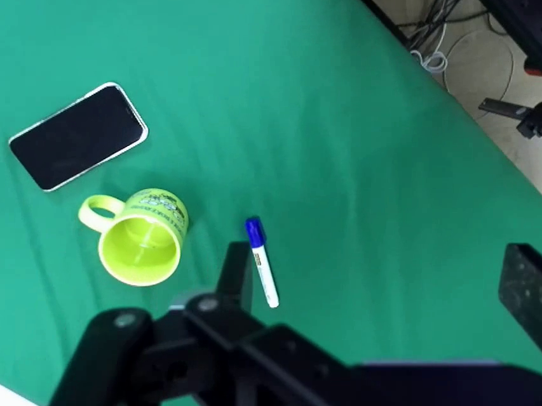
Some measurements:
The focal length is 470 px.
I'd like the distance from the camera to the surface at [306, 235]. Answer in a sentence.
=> Relative to the camera, the surface at [306, 235] sits at a depth of 61.8 centimeters.
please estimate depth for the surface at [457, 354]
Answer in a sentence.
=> The z-distance from the camera to the surface at [457, 354] is 70.0 centimeters.
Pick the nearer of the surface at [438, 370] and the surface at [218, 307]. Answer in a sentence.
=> Of the two, the surface at [438, 370] and the surface at [218, 307], the one nearest the camera is the surface at [438, 370].
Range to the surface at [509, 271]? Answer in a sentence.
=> The z-distance from the camera to the surface at [509, 271] is 15.2 centimeters.
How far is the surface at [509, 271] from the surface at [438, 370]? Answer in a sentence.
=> From the surface at [509, 271] to the surface at [438, 370] it is 7.5 centimeters.
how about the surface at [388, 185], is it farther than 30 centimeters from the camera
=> yes
